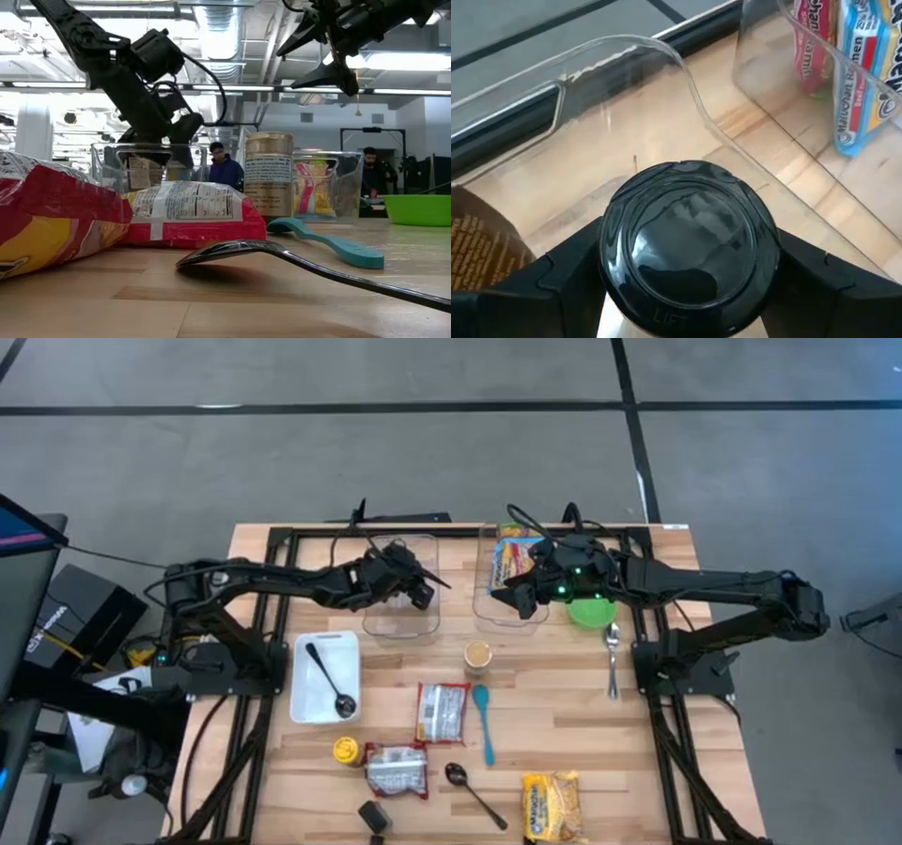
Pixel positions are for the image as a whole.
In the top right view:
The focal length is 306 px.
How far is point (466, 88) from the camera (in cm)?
152.3
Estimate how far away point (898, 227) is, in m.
0.21
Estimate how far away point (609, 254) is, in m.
0.07
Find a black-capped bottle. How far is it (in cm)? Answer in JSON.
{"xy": [689, 238], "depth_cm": 7.4}
